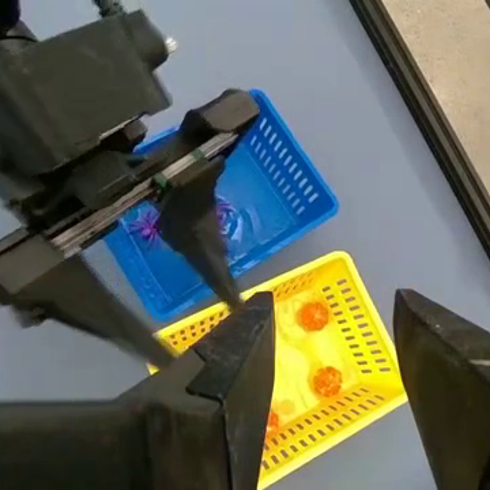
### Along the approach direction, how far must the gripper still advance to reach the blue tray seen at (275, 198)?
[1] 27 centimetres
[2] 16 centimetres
[1] 27 centimetres

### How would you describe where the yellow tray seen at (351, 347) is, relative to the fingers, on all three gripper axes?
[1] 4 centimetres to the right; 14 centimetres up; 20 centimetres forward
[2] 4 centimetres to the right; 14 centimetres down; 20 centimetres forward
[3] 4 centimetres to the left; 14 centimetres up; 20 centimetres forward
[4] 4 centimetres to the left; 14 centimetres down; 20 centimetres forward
[2] 4 centimetres to the right; 14 centimetres down; 20 centimetres forward

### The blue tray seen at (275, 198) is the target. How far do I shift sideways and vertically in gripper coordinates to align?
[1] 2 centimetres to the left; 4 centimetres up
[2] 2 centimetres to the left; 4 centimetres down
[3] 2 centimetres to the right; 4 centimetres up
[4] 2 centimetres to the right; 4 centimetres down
[2] 2 centimetres to the left; 4 centimetres down

